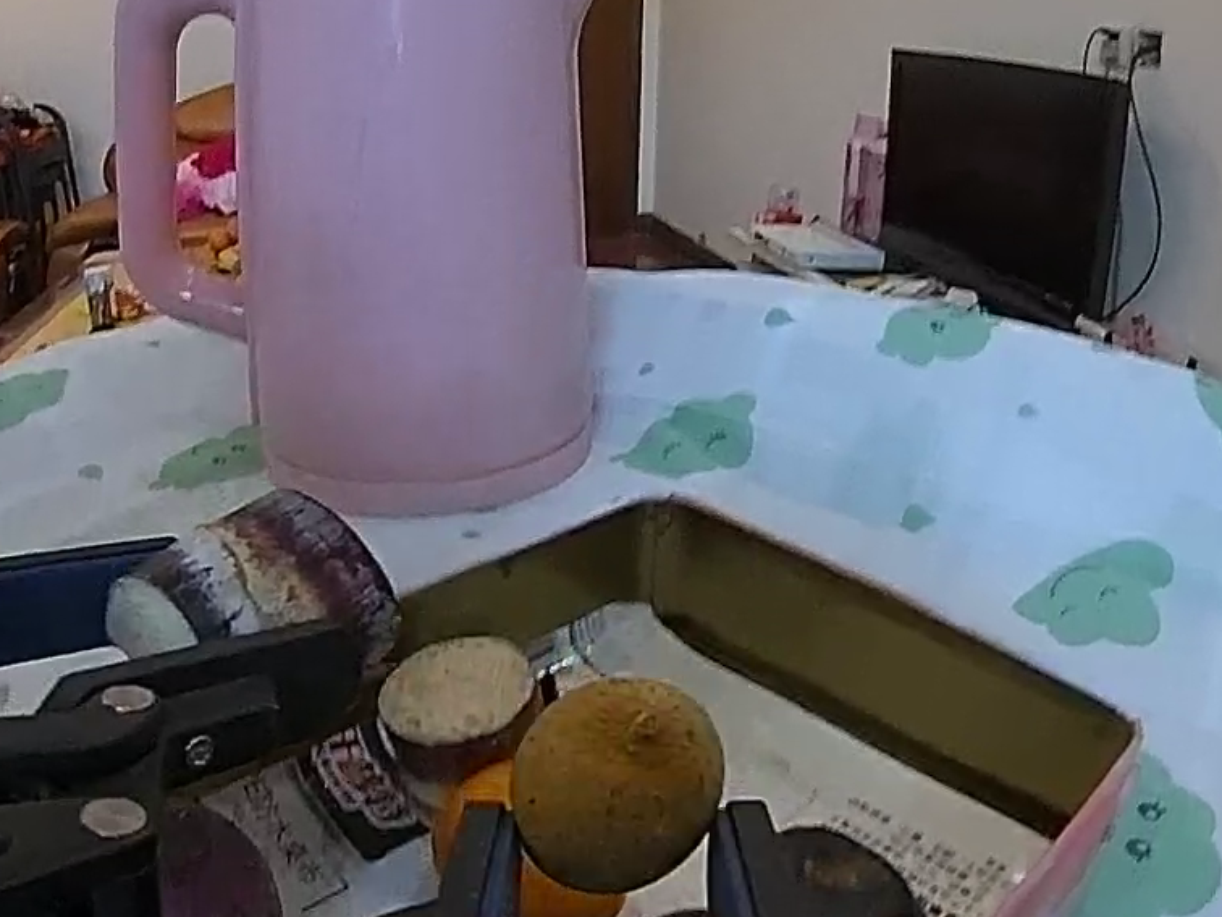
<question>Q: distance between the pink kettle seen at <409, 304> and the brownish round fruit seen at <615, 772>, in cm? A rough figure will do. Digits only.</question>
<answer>25</answer>
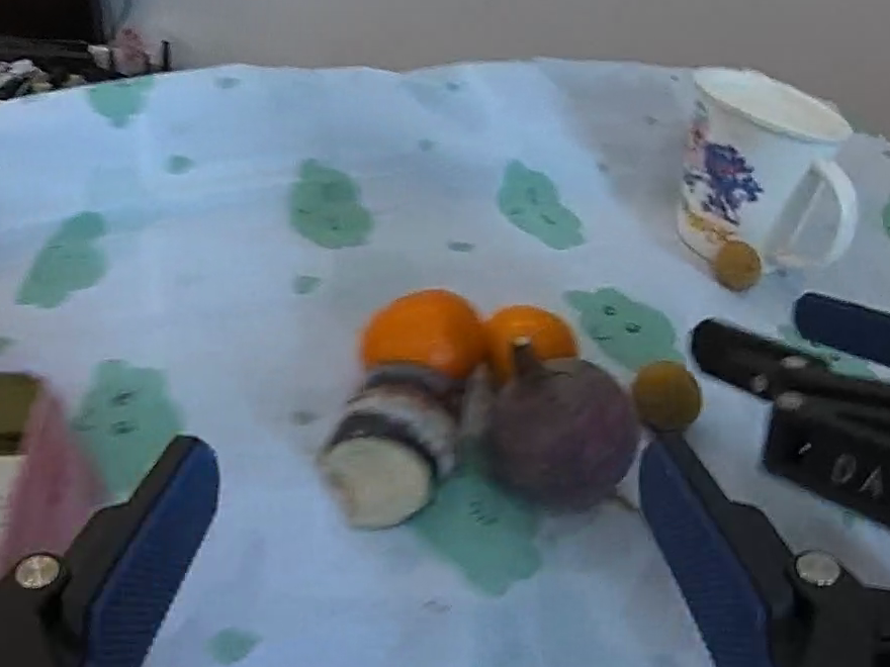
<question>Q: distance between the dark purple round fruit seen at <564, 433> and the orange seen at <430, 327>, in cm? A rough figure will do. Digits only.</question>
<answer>6</answer>
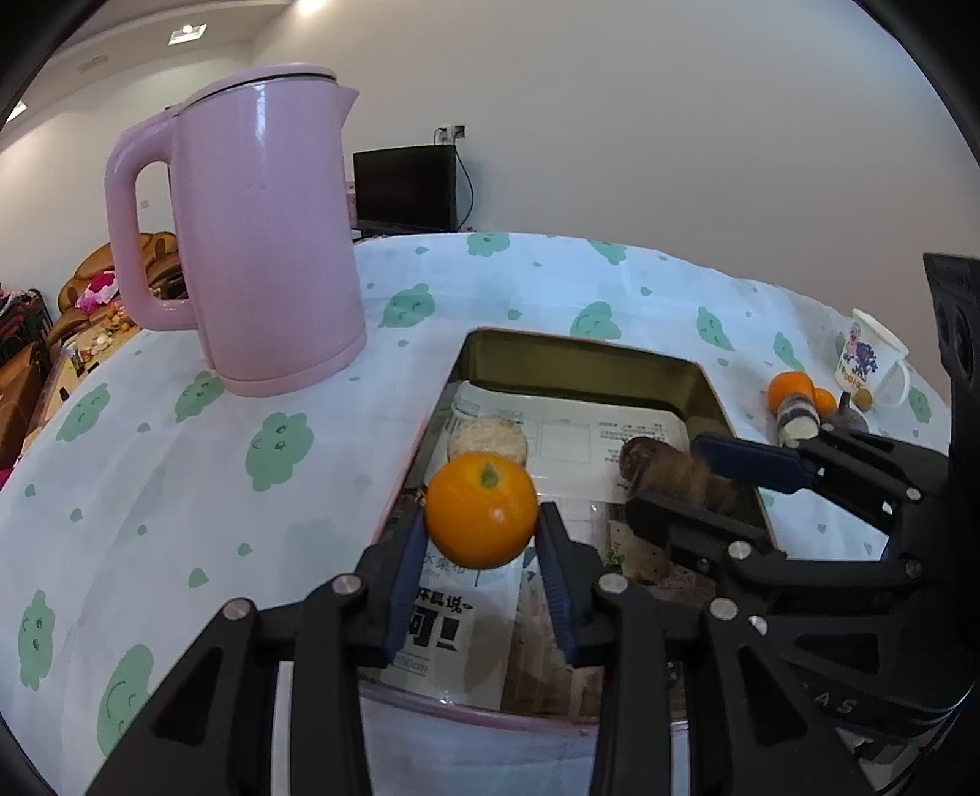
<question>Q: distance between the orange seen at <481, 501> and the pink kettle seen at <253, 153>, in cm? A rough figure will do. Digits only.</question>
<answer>23</answer>
